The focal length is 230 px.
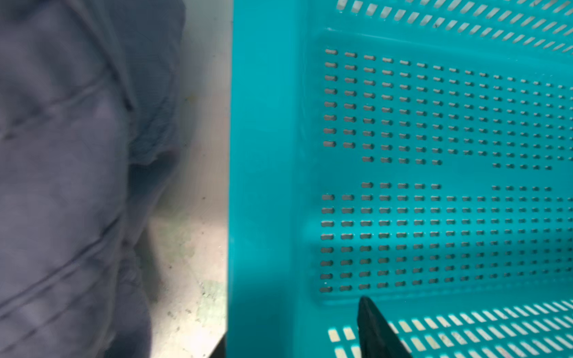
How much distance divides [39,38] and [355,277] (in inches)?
7.18

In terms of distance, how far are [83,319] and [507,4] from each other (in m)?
0.250

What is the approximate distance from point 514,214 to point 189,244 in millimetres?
263

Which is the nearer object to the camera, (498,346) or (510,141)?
(498,346)

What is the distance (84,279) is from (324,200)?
126mm

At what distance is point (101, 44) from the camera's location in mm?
67

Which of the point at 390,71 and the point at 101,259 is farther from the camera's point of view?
the point at 390,71

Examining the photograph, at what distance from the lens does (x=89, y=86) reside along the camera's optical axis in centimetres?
6.8

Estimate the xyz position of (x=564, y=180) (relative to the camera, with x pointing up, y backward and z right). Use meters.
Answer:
(-0.001, -0.193, 0.258)

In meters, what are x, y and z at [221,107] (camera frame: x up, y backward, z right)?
(0.045, -0.157, -0.043)

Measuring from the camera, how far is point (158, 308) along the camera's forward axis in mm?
153

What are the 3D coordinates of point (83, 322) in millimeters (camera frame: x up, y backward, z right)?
(-40, -74, -60)

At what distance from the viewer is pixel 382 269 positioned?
169mm

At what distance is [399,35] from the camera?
0.540 ft

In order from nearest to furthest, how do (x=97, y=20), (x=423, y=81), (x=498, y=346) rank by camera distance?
(x=97, y=20) → (x=498, y=346) → (x=423, y=81)

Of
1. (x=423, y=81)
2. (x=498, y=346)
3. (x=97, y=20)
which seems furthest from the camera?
(x=423, y=81)

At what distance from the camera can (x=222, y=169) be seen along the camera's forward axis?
0.517 ft

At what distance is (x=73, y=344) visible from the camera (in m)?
0.071

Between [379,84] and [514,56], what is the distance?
12.4 cm

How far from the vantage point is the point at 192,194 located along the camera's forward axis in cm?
15.5

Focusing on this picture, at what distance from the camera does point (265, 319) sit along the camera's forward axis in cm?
5.9

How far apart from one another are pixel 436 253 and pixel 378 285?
0.053 metres

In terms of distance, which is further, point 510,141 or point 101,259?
point 510,141
